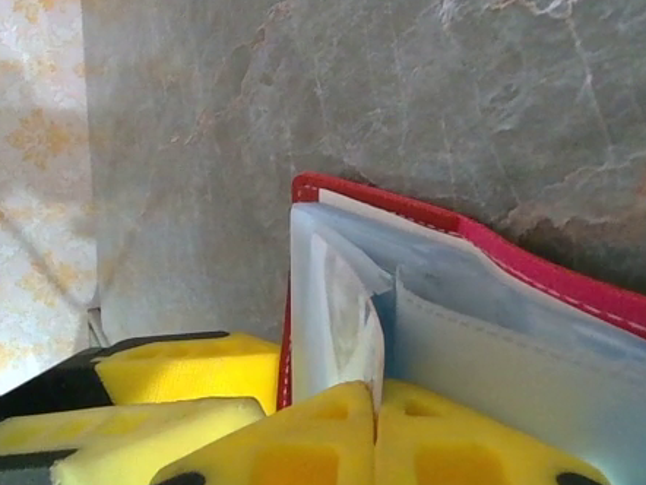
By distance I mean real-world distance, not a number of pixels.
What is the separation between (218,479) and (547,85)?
6.9cm

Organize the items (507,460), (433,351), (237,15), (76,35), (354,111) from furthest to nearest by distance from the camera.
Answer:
(76,35), (237,15), (354,111), (433,351), (507,460)

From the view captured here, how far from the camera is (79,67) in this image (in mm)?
583

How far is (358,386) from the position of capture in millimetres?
89

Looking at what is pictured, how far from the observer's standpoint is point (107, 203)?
0.461 metres

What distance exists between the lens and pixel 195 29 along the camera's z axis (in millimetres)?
227

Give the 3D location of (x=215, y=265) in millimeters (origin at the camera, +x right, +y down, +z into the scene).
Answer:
(-42, 9, 235)

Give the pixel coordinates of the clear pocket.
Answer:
(548, 390)

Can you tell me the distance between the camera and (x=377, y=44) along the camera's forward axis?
0.119m

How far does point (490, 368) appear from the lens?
0.284 ft

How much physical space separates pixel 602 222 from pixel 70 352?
0.648m

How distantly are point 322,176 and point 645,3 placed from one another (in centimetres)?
9.0

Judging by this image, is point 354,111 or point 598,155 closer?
point 598,155

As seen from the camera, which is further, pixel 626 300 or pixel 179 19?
pixel 179 19

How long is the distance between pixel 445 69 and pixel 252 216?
10.6cm

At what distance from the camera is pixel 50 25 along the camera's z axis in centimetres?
56.3

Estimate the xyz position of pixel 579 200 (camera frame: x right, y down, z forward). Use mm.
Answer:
(37, -6, 80)

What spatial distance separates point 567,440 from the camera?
0.078 metres
